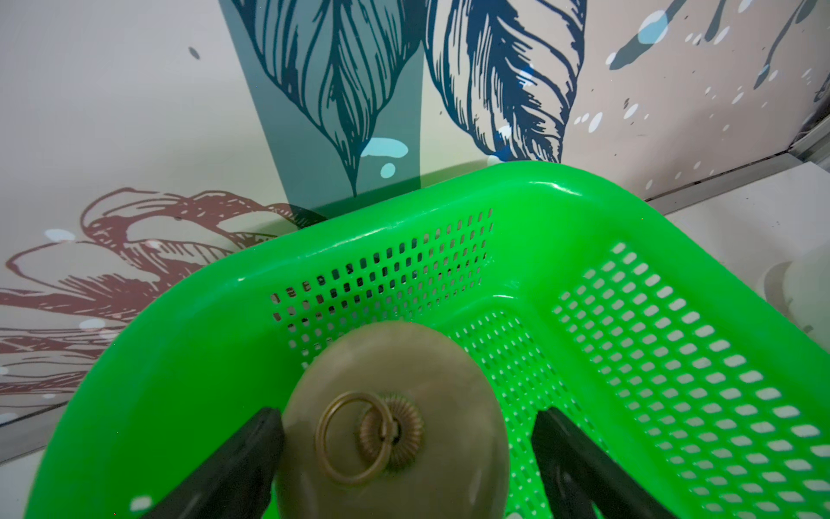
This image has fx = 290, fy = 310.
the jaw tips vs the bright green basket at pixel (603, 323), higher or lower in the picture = lower
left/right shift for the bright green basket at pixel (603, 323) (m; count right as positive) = +0.120
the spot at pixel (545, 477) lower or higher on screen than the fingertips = lower
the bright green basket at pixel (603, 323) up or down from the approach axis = down
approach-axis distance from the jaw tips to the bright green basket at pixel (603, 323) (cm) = 8.0
